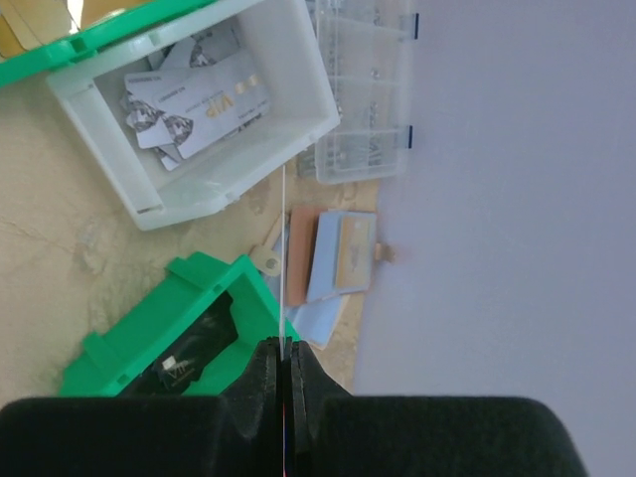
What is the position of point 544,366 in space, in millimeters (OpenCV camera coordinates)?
(216, 122, 422)

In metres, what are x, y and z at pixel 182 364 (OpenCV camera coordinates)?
(-0.124, 0.115, 0.384)

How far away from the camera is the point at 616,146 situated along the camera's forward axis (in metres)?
0.375

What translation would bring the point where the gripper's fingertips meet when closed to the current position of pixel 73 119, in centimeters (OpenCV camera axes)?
(-14.7, -10.5, 12.1)

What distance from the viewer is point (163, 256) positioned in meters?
0.367

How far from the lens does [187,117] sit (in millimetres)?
338

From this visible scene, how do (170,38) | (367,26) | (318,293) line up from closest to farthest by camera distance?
(170,38), (367,26), (318,293)

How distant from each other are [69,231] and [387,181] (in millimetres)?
364

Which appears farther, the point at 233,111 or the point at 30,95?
the point at 233,111

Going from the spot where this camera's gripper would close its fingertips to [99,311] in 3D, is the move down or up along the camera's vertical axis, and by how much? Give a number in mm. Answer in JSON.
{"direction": "down", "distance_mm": 31}

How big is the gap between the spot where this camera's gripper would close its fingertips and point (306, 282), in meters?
0.322

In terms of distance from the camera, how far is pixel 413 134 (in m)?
0.516

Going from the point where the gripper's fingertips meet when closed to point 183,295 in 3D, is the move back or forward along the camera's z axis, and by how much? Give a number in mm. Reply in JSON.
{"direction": "forward", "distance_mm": 187}

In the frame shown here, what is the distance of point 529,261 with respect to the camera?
42.9 centimetres

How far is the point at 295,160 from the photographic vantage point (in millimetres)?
446

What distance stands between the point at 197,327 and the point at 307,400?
335 mm

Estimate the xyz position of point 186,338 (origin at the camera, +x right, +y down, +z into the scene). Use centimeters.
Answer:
(-12.0, 9.1, 38.4)

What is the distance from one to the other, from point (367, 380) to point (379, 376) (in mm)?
23

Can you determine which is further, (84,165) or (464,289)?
(464,289)

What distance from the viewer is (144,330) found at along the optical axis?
1.048ft

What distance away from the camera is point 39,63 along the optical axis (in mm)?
217

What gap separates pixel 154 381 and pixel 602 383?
39.3cm

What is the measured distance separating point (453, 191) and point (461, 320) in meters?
0.142

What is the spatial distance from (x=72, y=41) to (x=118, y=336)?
21.3 centimetres

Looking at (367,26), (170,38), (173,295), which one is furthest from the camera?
(367,26)

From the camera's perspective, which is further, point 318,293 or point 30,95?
point 318,293

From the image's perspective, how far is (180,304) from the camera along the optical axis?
32.6cm
